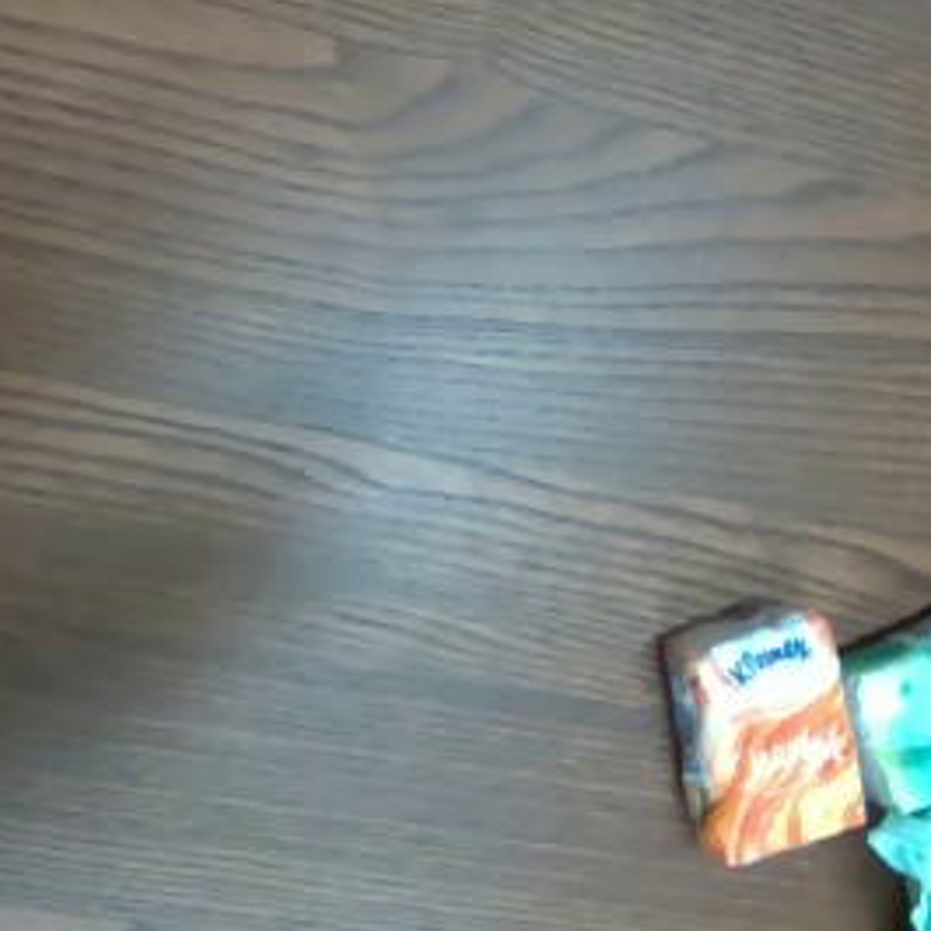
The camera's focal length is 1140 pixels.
Width across the orange packet located at (768, 733), please.
Answer: 5.7 cm
